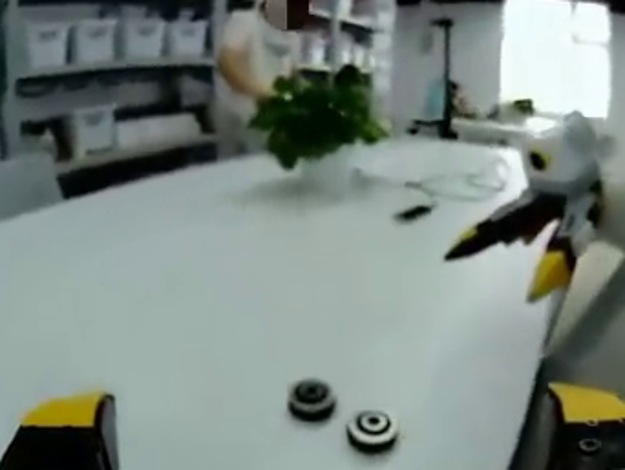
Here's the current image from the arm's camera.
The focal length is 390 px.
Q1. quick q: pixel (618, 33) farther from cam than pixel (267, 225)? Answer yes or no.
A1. Yes

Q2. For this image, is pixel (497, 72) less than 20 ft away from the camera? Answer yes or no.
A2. Yes

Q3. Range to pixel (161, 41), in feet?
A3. 7 ft

